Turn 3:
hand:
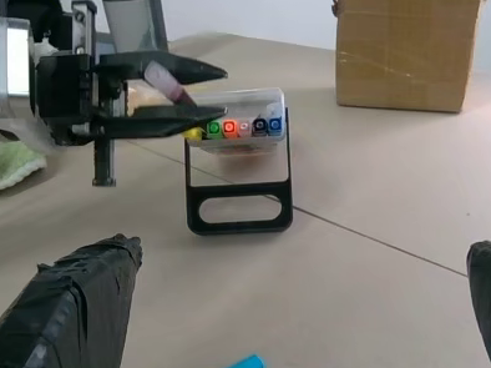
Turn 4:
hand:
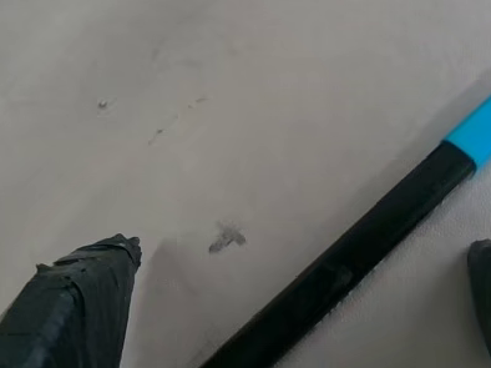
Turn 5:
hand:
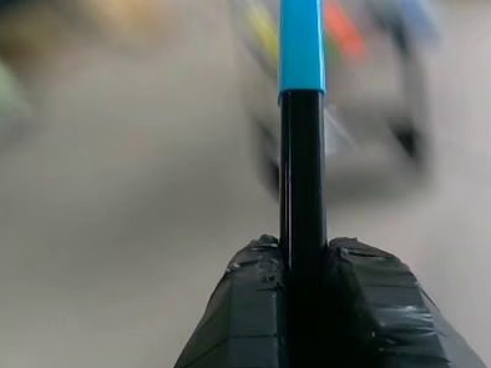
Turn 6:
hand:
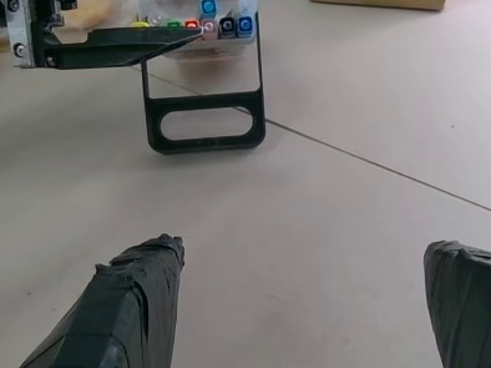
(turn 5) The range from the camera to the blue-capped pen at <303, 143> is 99 mm.
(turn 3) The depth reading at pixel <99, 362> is 77 mm.
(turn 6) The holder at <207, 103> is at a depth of 325 mm.
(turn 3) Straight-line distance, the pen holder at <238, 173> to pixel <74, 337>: 376 mm.
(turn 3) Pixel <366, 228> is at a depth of 357 mm.
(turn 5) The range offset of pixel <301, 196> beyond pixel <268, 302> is 28 mm.
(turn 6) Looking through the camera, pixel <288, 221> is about 281 mm away.
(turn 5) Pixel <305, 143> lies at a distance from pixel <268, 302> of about 42 mm.
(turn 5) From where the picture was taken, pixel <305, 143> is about 99 mm away.
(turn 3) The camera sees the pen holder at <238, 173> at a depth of 442 mm.
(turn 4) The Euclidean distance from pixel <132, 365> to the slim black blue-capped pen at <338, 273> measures 48 mm.
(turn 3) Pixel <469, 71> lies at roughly 499 mm from the camera.
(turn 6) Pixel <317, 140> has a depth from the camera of 339 mm.
